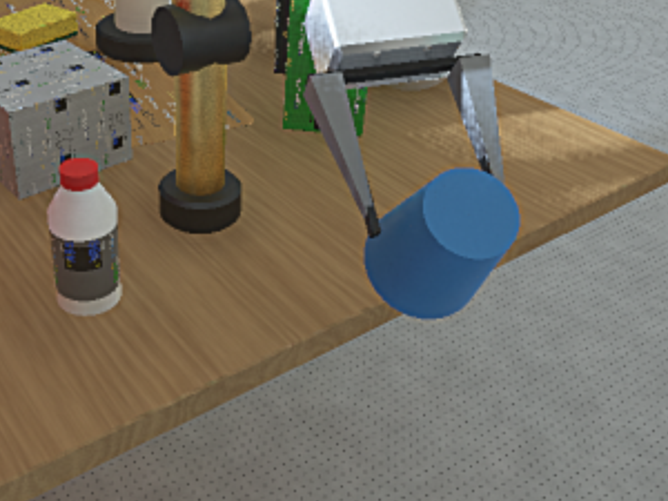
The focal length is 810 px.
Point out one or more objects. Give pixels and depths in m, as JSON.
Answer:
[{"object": "bottle", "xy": [83, 241], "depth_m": 0.612}, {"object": "cup", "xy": [441, 243], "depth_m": 0.456}]

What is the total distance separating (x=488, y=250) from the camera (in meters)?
0.461

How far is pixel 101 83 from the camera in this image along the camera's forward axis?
2.578 ft

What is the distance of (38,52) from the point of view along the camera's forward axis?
33.04 inches

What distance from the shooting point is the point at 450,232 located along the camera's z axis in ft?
1.507

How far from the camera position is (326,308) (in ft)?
2.281

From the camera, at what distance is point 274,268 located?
732 mm

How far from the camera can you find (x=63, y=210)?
60.3cm
